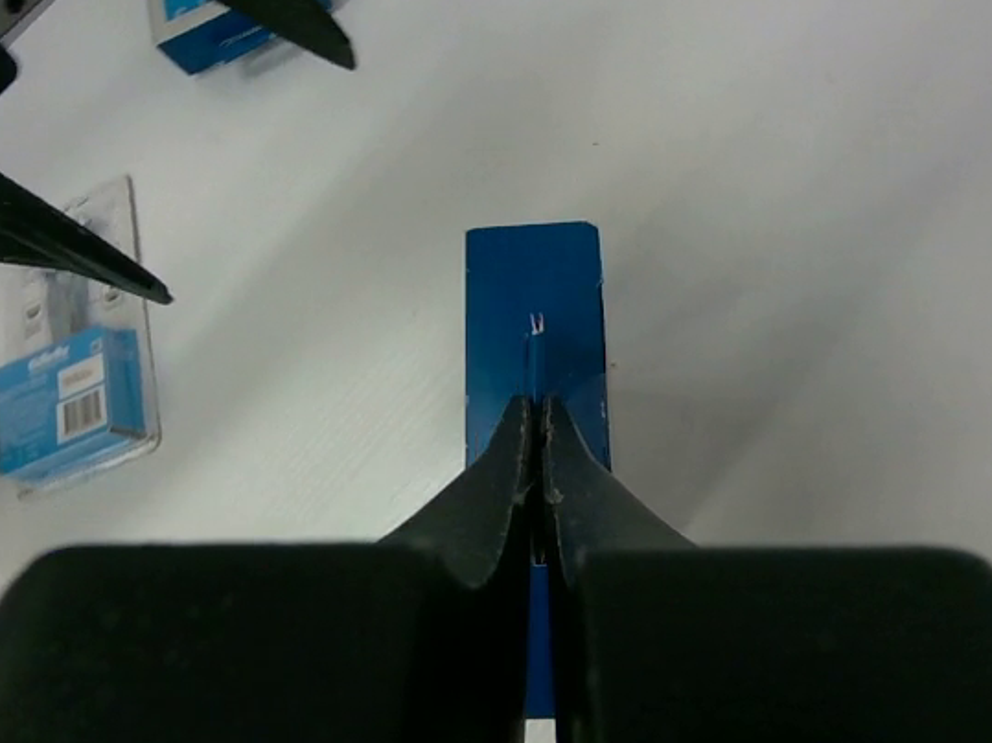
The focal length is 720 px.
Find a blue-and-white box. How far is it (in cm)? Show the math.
Position in the image: (67, 398)
Edge pixels: (64, 342), (74, 466)
Span in pixels = √((74 - 64)² + (466 - 342)²) = 124 px
Actual span ≈ 7.6 cm
Depth = focal length × actual span / span in pixels = 720 × 7.6 / 124 = 44.1 cm
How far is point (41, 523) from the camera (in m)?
0.42
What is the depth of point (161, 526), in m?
0.40
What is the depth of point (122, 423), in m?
0.41
